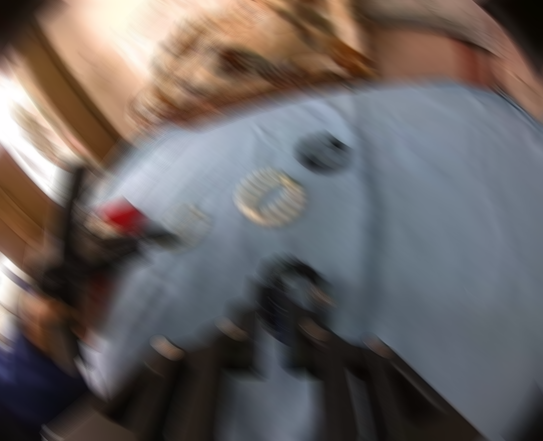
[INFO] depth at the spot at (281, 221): 200 millimetres
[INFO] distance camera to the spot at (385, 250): 142 millimetres
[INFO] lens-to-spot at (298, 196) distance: 207 millimetres
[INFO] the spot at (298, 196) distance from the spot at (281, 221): 32 millimetres
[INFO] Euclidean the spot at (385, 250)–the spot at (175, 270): 211 millimetres
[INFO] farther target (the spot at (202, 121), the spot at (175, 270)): the spot at (202, 121)
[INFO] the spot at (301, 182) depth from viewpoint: 220 millimetres
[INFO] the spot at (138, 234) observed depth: 213 millimetres
